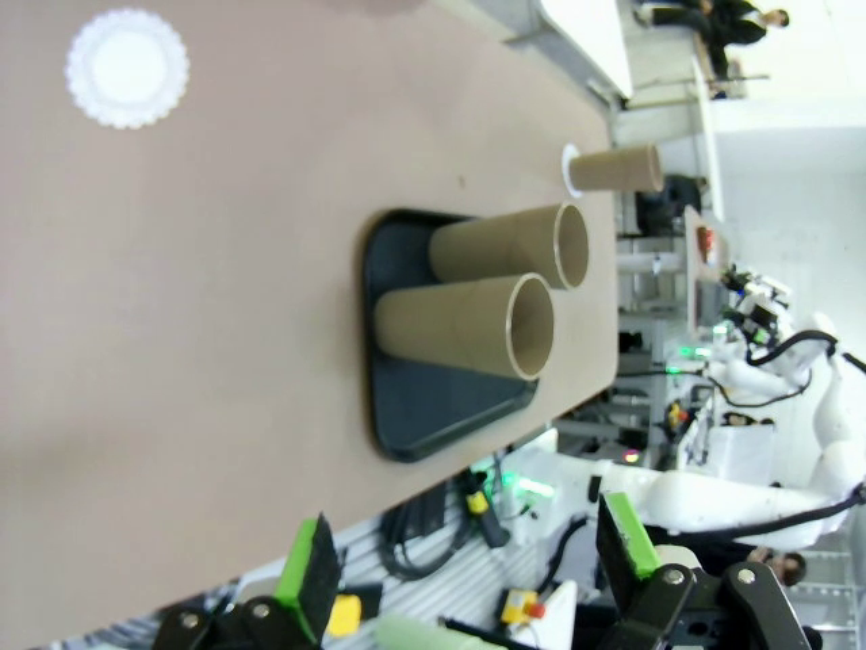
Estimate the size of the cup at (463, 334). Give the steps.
Actual size: about 16.2 cm
Edge pixels: (379, 345), (552, 324)
Size in the image = sqrt((552 - 379)^2 + (345 - 324)^2) = 174 px
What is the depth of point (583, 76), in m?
3.254
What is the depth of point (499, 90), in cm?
65.4
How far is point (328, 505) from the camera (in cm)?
43.6
